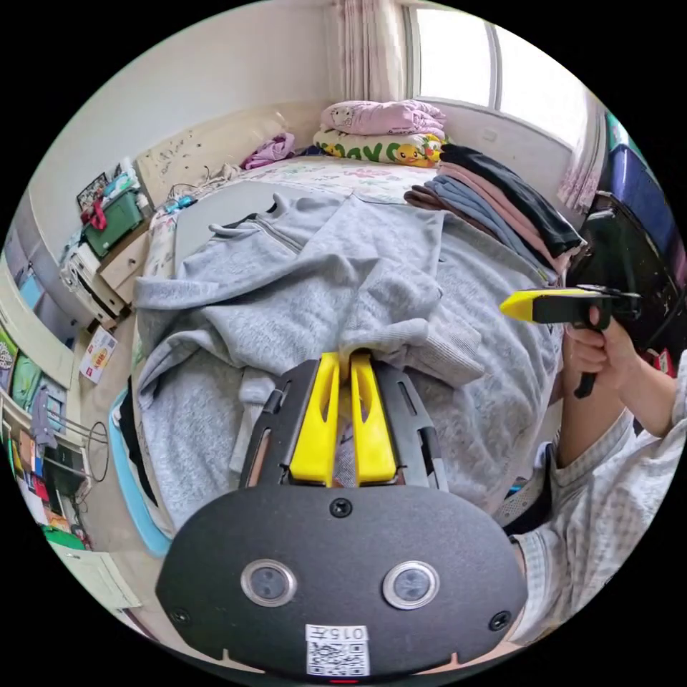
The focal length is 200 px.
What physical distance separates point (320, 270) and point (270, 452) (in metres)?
0.24

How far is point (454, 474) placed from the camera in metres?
0.14

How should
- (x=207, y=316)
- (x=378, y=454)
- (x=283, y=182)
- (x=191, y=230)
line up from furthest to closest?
(x=283, y=182) → (x=191, y=230) → (x=207, y=316) → (x=378, y=454)

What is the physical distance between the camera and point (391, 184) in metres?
0.57

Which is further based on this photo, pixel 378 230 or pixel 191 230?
pixel 191 230

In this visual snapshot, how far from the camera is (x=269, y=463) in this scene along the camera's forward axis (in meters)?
0.06

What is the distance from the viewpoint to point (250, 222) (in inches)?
16.17

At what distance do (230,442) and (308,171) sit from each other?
47.19 inches

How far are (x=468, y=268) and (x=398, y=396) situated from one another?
304 mm

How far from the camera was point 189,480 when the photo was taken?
0.499 ft

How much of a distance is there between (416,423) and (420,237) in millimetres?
354

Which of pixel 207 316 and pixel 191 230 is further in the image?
pixel 191 230

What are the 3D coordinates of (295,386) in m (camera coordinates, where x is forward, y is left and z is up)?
(0.094, 0.025, -0.018)

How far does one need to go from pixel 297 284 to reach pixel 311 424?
0.720ft

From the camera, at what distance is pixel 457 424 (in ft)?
0.53

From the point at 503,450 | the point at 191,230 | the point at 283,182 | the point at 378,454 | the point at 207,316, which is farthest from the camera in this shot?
the point at 283,182

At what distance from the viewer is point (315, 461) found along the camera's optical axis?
0.208ft

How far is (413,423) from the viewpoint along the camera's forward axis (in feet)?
0.25

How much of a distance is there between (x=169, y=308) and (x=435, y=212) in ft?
1.67

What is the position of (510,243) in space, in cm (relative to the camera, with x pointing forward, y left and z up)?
(30.0, -34.3, 22.1)

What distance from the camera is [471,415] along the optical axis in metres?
0.16

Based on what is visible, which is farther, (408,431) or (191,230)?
(191,230)

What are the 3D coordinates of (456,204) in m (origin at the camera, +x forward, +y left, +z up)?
(0.345, -0.250, 0.330)
